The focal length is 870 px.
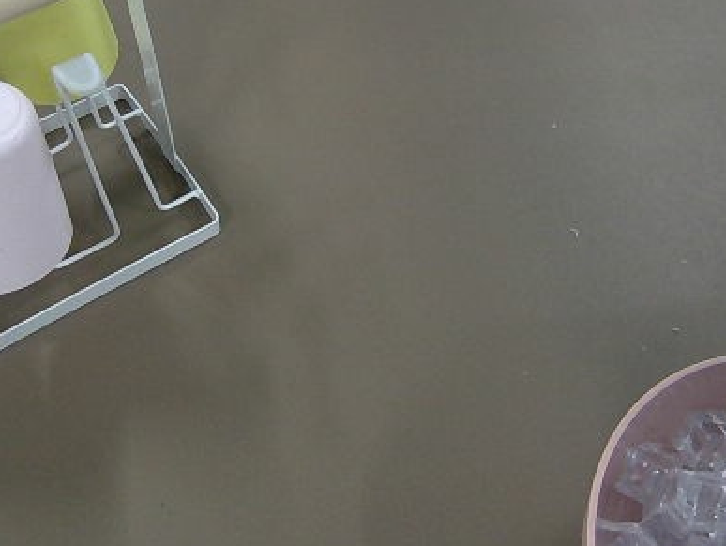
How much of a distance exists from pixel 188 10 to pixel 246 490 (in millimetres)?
355

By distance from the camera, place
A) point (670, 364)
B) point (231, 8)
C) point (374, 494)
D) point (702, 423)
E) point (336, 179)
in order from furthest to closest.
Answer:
point (231, 8) > point (336, 179) > point (670, 364) > point (374, 494) > point (702, 423)

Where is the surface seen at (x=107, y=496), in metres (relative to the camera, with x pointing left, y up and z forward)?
(0.132, -0.115, 0.461)

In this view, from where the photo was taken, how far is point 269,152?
1.883 feet

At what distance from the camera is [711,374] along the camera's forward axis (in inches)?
16.46

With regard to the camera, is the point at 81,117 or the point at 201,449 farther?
the point at 81,117

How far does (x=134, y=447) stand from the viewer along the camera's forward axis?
0.474 m

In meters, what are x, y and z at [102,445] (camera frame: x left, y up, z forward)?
(0.139, -0.092, 0.474)

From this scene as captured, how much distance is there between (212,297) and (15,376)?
116 millimetres

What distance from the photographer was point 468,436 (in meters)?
0.490

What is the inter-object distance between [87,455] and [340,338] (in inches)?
5.96

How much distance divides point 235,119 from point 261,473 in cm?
24.2

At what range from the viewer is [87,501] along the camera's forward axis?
1.507 feet

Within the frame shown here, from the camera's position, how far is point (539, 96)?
2.011 feet

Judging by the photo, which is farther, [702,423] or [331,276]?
[331,276]

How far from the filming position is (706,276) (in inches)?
21.64

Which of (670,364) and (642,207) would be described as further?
(642,207)

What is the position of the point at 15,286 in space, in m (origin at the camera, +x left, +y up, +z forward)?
(0.167, -0.006, 0.421)

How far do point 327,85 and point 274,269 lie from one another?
0.151m

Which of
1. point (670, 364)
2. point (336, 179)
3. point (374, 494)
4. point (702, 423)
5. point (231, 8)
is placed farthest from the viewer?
point (231, 8)

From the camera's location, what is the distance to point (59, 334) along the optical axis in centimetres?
50.2

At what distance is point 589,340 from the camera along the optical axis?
0.523 meters

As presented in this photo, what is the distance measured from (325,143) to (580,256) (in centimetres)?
18.1
